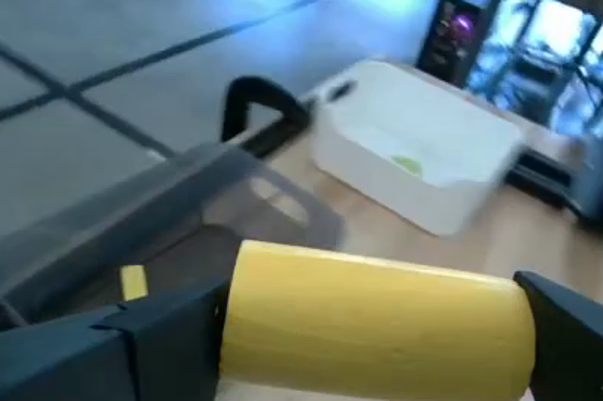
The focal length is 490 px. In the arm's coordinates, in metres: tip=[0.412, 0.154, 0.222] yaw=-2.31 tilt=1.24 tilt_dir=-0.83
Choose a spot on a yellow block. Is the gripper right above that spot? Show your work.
Yellow block: pixel (354, 325)
Going straight down, the gripper lands at: (368, 300)
Gap right in the picture ≈ -0.007 m
Gap up in the picture ≈ -0.015 m
Picture right, in the arm's axes = (cos(yaw), sin(yaw)) = (cos(-2.31), sin(-2.31)) = (-0.674, -0.739)
Picture up, in the arm's axes = (-sin(yaw), cos(yaw)) = (0.739, -0.674)
Move = gap right × picture right + gap up × picture up = -0.007 × (-0.674, -0.739) + (-0.015) × (0.739, -0.674) = (-0.006, 0.015) m
Target = tip + move = (0.412, 0.154) + (-0.006, 0.015) = (0.406, 0.169) m
Length of the move = √((-0.006)² + 0.015²) = 0.016 m
Lined up (within 0.02 m)? 0.016 < 0.02, so yes
